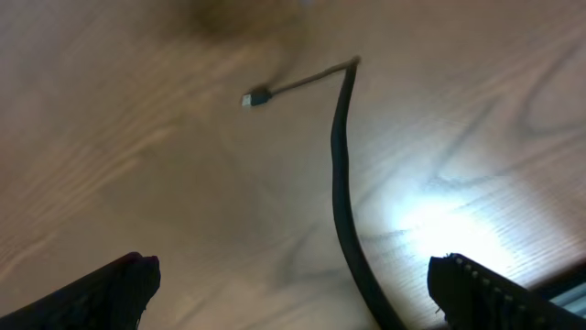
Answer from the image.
Q1. fingertips to the small plug, forward component along the approach axis only?
A. 2.097 m
B. 0.501 m
C. 0.245 m
D. 1.025 m
A1. C

Q2. The small plug left of the gripper?
A. Yes
B. No
A2. A

